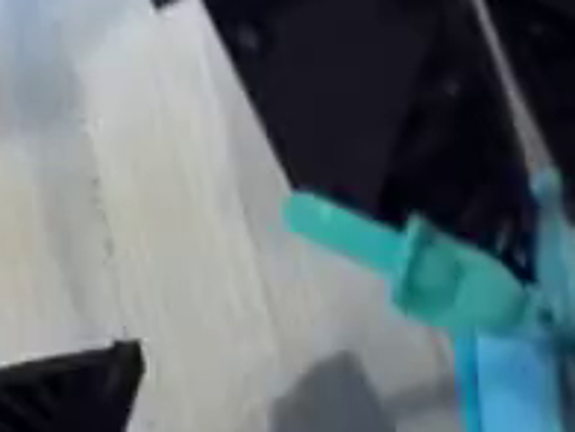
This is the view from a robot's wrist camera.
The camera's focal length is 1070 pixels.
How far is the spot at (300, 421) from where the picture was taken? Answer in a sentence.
The depth of the spot at (300, 421) is 32 cm.
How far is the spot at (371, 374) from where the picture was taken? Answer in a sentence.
The depth of the spot at (371, 374) is 31 cm.
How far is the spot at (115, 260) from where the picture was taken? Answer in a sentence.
The depth of the spot at (115, 260) is 34 cm.
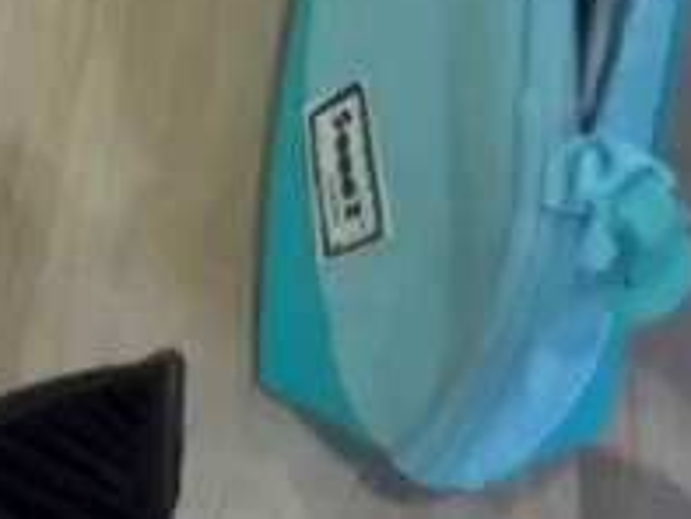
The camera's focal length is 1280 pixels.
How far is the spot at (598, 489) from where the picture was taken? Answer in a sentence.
The depth of the spot at (598, 489) is 29 cm.
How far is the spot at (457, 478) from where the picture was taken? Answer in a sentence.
The depth of the spot at (457, 478) is 25 cm.
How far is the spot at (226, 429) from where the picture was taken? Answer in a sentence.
The depth of the spot at (226, 429) is 28 cm.
